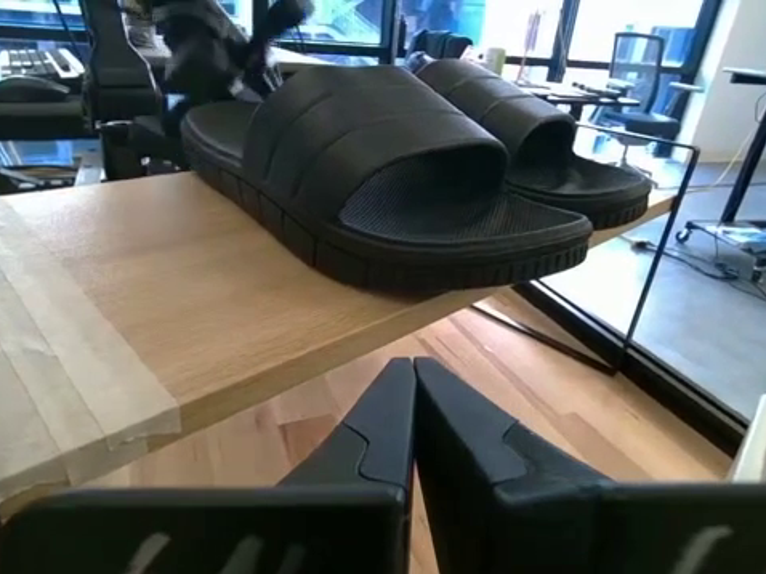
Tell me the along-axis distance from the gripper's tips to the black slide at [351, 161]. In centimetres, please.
Close to 9.2 cm.
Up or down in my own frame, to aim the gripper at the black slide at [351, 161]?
Shift up.
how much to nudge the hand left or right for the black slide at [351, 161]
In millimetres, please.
Close to 16 mm left.
